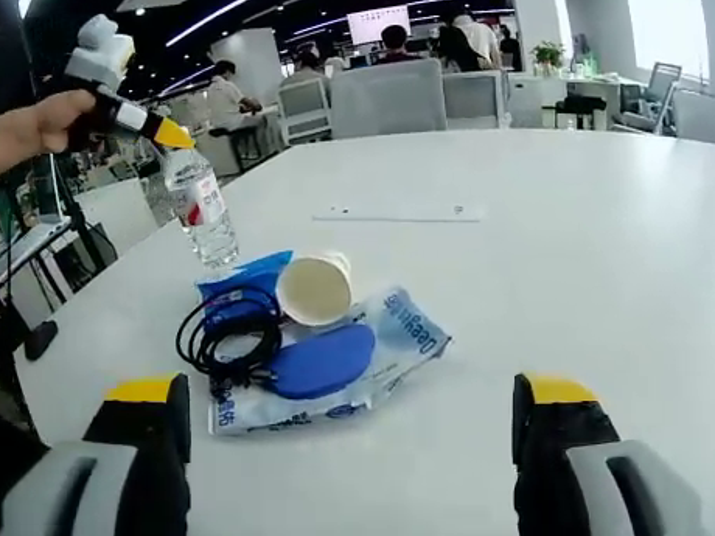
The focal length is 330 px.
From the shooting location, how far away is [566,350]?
26.7cm

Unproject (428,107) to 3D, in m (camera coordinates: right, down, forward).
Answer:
(0.287, -0.624, 1.167)

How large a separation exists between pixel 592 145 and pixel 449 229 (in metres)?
0.634

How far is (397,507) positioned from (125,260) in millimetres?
758

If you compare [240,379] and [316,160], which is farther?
[316,160]

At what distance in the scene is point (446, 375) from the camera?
284 millimetres

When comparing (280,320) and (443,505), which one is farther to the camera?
(280,320)

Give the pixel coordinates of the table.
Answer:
(627,274)

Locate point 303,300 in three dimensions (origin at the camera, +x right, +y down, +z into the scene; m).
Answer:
(-0.055, 0.035, 0.340)

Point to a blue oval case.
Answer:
(320, 359)

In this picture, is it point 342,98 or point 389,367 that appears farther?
point 342,98

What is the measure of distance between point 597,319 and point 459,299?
0.541 feet

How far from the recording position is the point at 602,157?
63.1 cm

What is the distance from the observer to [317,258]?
325 mm

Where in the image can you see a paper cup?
(314, 288)

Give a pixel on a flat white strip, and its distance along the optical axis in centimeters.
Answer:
(397, 212), 57.4 centimeters

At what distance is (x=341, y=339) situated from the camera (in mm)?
326

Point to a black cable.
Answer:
(223, 330)

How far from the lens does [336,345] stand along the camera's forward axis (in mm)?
320

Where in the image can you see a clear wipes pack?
(403, 336)

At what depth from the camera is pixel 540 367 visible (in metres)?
0.262

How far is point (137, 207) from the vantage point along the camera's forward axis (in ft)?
6.241

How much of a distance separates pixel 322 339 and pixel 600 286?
0.331m
